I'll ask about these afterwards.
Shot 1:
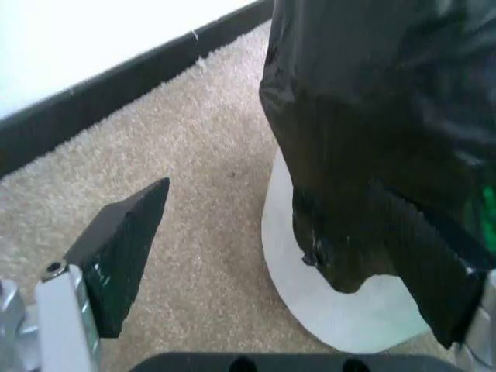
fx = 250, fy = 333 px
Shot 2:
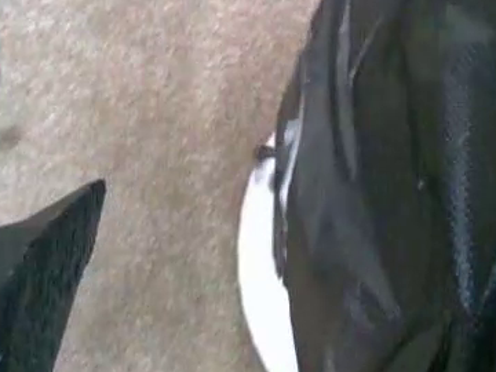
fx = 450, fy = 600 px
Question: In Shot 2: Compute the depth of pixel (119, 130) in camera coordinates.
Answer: About 33.8 cm.

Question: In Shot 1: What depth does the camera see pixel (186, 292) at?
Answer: About 28.1 cm.

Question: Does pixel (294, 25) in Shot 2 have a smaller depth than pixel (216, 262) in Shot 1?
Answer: No.

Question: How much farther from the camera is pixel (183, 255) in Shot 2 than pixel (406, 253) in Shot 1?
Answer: 24.5 cm.

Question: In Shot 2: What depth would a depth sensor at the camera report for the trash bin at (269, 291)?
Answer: About 34.4 cm.

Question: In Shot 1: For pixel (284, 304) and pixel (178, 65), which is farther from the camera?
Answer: Pixel (178, 65).

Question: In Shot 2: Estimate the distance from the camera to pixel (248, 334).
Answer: About 34.9 cm.

